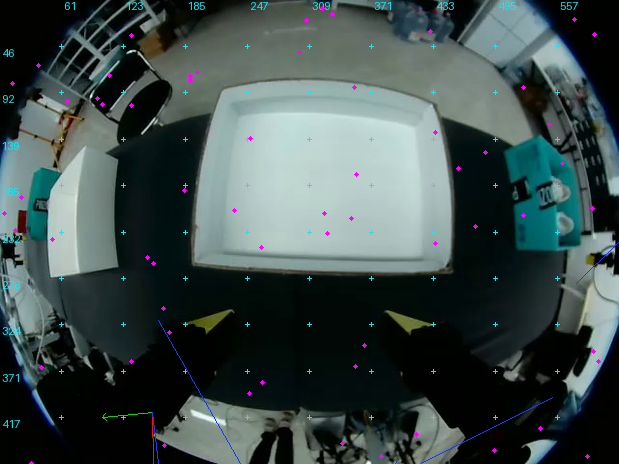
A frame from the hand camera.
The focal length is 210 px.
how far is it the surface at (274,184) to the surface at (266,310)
About 22.8 cm
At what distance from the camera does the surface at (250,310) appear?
About 34.8 cm
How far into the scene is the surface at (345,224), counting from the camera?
About 34.7 cm
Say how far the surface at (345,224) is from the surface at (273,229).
About 12.5 cm
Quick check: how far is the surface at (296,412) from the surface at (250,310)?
About 28.8 cm
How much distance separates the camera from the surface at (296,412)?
About 35.0 cm
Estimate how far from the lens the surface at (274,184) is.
About 34.8 cm
